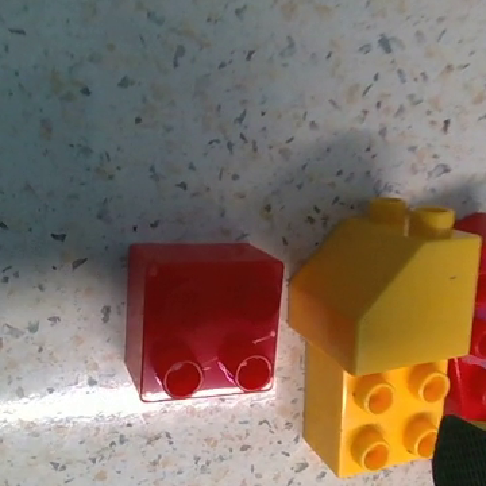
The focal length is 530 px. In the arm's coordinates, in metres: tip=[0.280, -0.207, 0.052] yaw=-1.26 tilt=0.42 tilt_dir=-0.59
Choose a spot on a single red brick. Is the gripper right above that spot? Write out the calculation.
Single red brick: pixel (203, 320)
Spot straight below the gripper: (169, 397)
Error right in the picture ~ 0.009 m
Error up in the picture ~ 0.015 m
Picture right, in the arm's axes = (cos(yaw), sin(yaw)) = (cos(-1.26), sin(-1.26)) = (0.306, -0.952)
Picture up, in the arm's axes = (-sin(yaw), cos(yaw)) = (0.952, 0.306)
Move = error right * picture right + error up * picture up = 0.009 * (0.306, -0.952) + 0.015 * (0.952, 0.306) = (0.017, -0.004) m
Target = tip + move = (0.280, -0.207) + (0.017, -0.004) = (0.297, -0.211) m
Distance to move = sqrt(0.017**2 + (-0.004)**2) = 0.017 m
Lined up (within 0.02 m)? 0.017 < 0.02, so yes
